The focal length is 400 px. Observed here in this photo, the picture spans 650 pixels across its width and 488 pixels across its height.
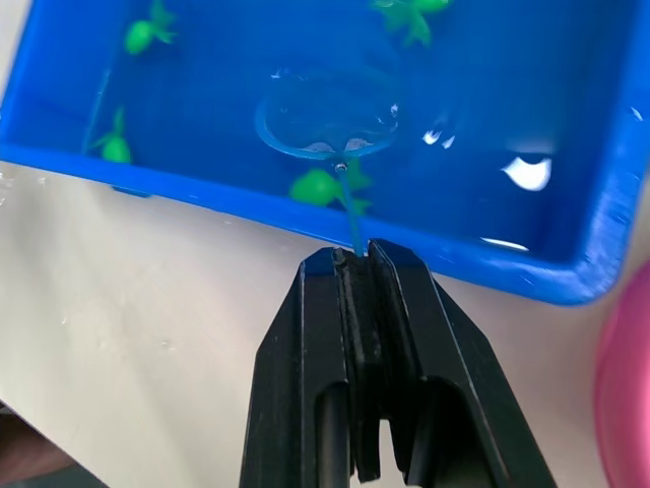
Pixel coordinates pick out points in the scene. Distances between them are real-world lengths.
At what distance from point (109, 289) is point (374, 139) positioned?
0.214 metres

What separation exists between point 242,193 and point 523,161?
0.367ft

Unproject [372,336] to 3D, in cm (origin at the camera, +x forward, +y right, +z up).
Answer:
(6.5, 0.8, -1.5)

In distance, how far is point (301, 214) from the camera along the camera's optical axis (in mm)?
132

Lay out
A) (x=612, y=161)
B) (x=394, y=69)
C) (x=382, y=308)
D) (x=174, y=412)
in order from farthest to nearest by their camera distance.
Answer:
(x=174, y=412)
(x=394, y=69)
(x=612, y=161)
(x=382, y=308)

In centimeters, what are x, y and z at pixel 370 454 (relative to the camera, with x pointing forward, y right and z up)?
(6.6, 0.7, -3.6)

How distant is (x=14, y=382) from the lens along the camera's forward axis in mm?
311

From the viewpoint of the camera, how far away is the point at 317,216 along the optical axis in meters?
0.129

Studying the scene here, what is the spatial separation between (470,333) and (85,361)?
0.981 ft

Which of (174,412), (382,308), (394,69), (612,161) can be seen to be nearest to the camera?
(382,308)

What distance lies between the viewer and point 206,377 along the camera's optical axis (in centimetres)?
23.0

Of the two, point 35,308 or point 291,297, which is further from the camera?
point 35,308

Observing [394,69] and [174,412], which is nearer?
[394,69]

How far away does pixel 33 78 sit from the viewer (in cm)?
21.1

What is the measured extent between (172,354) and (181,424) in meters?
0.042

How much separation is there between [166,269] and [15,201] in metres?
0.191

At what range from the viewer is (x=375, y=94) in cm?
18.0

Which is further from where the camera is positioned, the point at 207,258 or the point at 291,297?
the point at 207,258

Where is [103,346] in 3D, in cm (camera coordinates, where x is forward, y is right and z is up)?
(27.3, -15.5, -7.3)

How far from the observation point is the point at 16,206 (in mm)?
332

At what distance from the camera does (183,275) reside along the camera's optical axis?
0.798 feet

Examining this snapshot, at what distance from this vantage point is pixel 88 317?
11.11 inches

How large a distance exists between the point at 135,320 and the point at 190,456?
0.092 m
